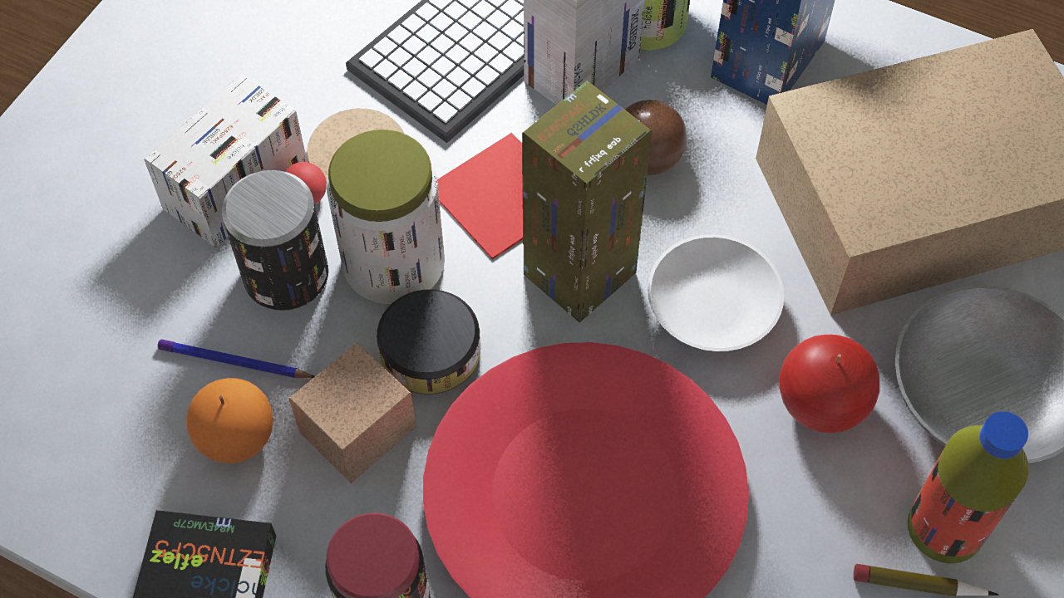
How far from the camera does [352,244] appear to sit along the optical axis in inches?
47.67

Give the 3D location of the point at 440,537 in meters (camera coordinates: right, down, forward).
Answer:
(-0.070, 0.185, 1.158)

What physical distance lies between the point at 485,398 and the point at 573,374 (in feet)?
0.250

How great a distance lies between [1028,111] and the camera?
1274mm

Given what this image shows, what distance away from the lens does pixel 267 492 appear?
1197 mm

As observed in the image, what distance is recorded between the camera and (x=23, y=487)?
120.0 cm

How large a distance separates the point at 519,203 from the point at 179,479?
0.379 m

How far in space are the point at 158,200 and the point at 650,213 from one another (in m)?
0.440

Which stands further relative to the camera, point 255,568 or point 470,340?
point 470,340

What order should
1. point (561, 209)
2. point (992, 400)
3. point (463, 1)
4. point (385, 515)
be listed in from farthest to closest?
1. point (463, 1)
2. point (992, 400)
3. point (561, 209)
4. point (385, 515)

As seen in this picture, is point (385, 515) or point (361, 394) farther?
point (361, 394)

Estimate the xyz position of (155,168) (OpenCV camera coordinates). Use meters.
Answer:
(-0.318, -0.111, 1.266)

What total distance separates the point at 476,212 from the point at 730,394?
0.915 ft

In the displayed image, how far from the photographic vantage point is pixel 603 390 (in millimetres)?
1233

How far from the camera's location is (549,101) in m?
1.397

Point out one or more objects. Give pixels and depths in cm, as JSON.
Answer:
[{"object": "box", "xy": [921, 169], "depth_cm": 124.4}]

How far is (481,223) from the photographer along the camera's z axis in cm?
132.3

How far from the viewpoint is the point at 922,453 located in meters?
1.213
